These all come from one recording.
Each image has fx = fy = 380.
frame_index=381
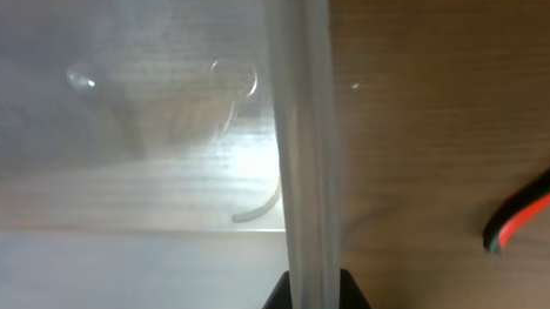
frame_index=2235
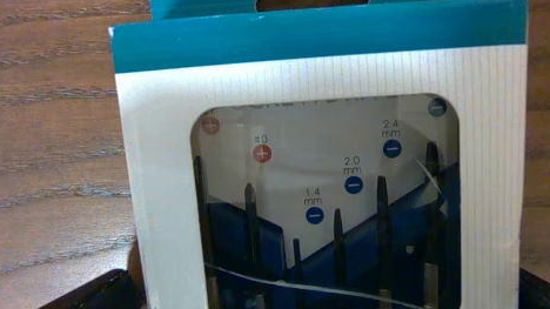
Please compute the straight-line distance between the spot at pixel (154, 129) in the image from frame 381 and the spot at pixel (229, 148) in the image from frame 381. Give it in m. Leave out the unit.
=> 0.041
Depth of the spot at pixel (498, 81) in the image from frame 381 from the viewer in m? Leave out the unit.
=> 0.194
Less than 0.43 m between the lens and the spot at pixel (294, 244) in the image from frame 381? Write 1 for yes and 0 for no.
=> 1
